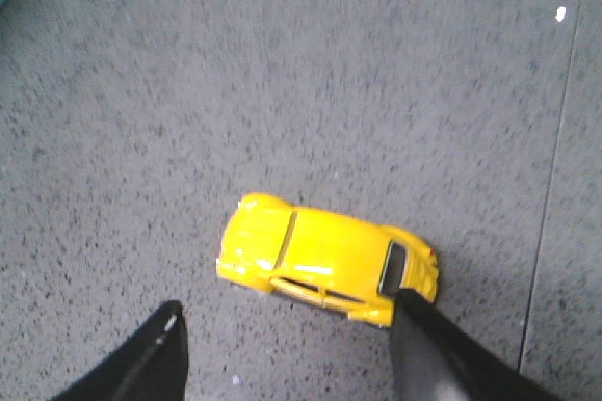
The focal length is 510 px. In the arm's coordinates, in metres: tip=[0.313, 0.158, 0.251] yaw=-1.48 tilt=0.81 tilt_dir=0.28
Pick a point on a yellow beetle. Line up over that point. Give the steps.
Yellow beetle: at (334, 262)
Going straight down, the gripper lands at: (351, 382)
Offset right in the picture ≈ -0.001 m
Offset up in the picture ≈ 0.045 m
Picture right, in the arm's axes = (cos(yaw), sin(yaw)) = (cos(-1.48), sin(-1.48)) = (0.091, -0.996)
Picture up, in the arm's axes = (-sin(yaw), cos(yaw)) = (0.996, 0.091)
Move = offset right × picture right + offset up × picture up = -0.001 × (0.091, -0.996) + 0.045 × (0.996, 0.091) = (0.045, 0.005) m
Target = tip + move = (0.313, 0.158) + (0.045, 0.005) = (0.358, 0.163) m
Distance to move = √(0.045² + 0.005²) = 0.045 m
Lined up to begin with (within 0.02 m)? 0.045 ≥ 0.02, so no
